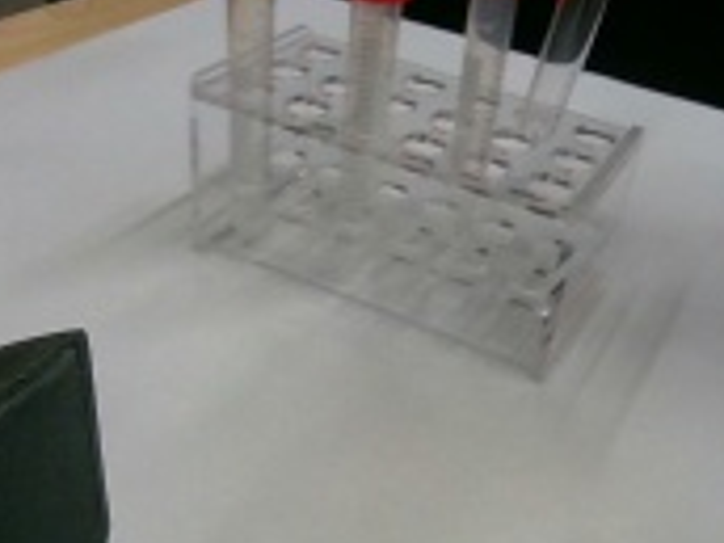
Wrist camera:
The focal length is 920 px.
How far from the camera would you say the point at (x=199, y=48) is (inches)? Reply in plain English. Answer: From where the picture was taken, the point at (x=199, y=48) is about 22.2 inches away.
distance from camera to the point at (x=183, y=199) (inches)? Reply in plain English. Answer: The depth of the point at (x=183, y=199) is 16.5 inches.
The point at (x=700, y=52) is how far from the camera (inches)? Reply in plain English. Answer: The range from the camera to the point at (x=700, y=52) is 38.3 inches.
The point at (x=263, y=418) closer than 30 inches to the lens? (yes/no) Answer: yes
